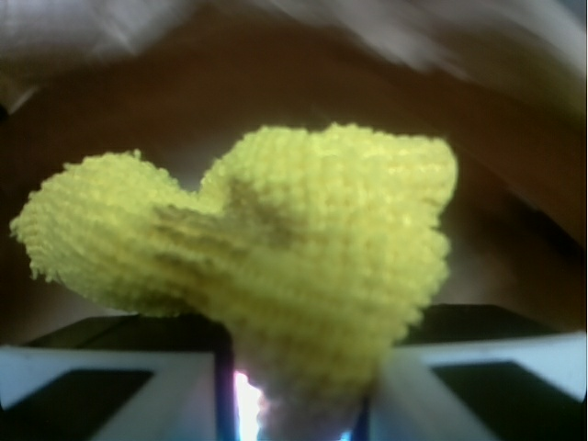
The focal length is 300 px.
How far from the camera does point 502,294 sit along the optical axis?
0.508 feet

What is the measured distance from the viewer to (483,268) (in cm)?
15.7

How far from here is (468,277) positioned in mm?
157
